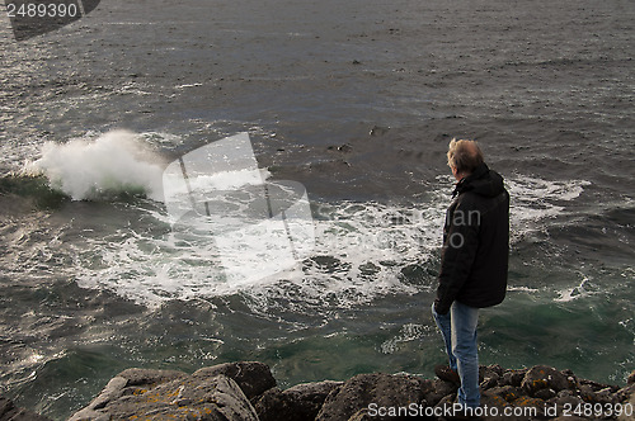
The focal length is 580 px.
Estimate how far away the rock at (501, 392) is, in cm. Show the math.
Endpoints: (482, 395), (522, 393)
Actual size ≈ 33.7 cm
Size in the image = sqrt((522 - 482)^2 + (395 - 393)^2) = 40 px
Distance = focal length * actual size / size in the image = 580 * 33.7 / 40 = 488.6 cm
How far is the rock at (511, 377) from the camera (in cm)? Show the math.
Endpoints: (499, 385), (527, 370)
Actual size ≈ 28.4 cm
Size in the image = sqrt((527 - 499)^2 + (385 - 370)^2) = 32 px
Distance = focal length * actual size / size in the image = 580 * 28.4 / 32 = 514.8 cm
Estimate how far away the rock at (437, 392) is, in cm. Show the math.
Endpoints: (423, 392), (457, 392)
Actual size ≈ 28.8 cm
Size in the image = 457 - 423 = 34 px
Distance = focal length * actual size / size in the image = 580 * 28.8 / 34 = 491.3 cm
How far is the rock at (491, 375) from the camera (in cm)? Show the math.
Endpoints: (479, 370), (504, 370)
Actual size ≈ 23.7 cm
Size in the image = 504 - 479 = 25 px
Distance = focal length * actual size / size in the image = 580 * 23.7 / 25 = 549.8 cm
